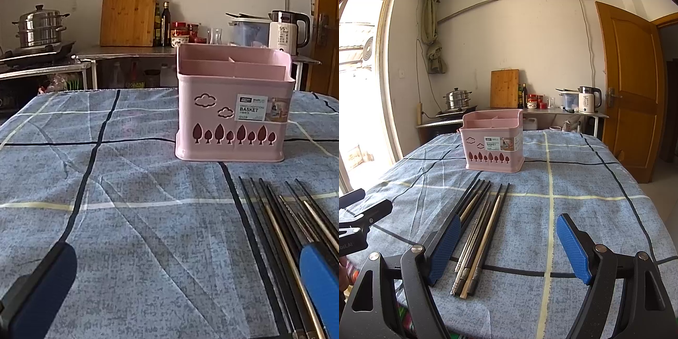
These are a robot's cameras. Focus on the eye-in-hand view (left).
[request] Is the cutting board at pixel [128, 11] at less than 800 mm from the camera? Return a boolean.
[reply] False
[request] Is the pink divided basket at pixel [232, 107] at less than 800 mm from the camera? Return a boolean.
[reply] True
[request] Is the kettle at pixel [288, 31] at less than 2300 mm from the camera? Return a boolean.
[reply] True
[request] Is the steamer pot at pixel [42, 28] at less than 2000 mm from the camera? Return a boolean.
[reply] True
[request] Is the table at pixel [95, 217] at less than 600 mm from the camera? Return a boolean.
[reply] True
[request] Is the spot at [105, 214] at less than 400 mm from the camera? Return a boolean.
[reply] True
